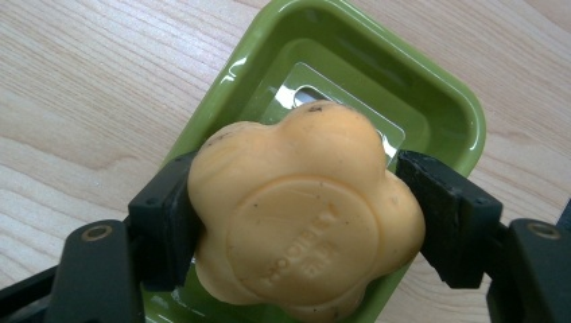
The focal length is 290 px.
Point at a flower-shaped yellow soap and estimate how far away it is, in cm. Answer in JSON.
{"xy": [310, 214], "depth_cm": 6.3}
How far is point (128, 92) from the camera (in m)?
0.13
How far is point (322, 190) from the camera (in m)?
0.06
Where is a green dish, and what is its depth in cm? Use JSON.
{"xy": [315, 51], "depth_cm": 11.9}
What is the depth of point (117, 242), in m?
0.06
